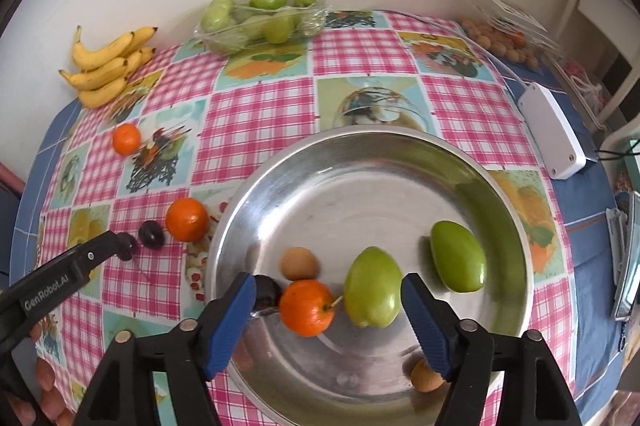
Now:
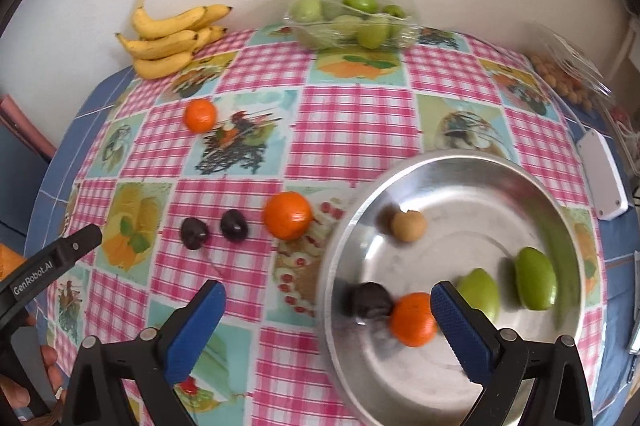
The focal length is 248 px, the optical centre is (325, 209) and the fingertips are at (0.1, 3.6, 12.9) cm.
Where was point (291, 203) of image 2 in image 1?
[185, 208]
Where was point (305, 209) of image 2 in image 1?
[199, 211]
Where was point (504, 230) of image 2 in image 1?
[417, 206]
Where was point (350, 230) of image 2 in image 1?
[232, 225]
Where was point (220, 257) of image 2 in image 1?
[147, 264]
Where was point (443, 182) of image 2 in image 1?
[333, 164]
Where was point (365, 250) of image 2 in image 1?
[253, 243]
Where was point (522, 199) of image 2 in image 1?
[436, 168]
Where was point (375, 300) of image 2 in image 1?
[262, 292]
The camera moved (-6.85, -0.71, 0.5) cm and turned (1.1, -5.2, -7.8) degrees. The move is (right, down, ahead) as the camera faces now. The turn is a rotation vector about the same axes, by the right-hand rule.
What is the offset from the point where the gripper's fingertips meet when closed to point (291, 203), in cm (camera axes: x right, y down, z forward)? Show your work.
Match in image 1: (185, 208)
Lens distortion: too large to triangulate
Depth ≈ 17.2 cm
Right of the camera = (x - centre x) * depth / focal length = (291 - 325) * 17.2 / 248 = -2.4 cm
Down from the camera = (y - centre y) * depth / focal length = (203 - 209) * 17.2 / 248 = -0.4 cm
Offset = (right, down, depth) - fingertips = (-2.4, -0.4, 17.2) - (0.1, 3.6, 12.9) = (-2.5, -4.0, 4.3) cm
Between the fingers? no
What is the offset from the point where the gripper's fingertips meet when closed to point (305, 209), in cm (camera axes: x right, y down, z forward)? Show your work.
Match in image 1: (199, 211)
Lens distortion: too large to triangulate
Depth ≈ 17.4 cm
Right of the camera = (x - centre x) * depth / focal length = (305 - 325) * 17.4 / 248 = -1.4 cm
Down from the camera = (y - centre y) * depth / focal length = (209 - 209) * 17.4 / 248 = 0.0 cm
Offset = (right, down, depth) - fingertips = (-1.4, 0.0, 17.4) - (0.1, 3.6, 12.9) = (-1.5, -3.6, 4.5) cm
Between the fingers? no
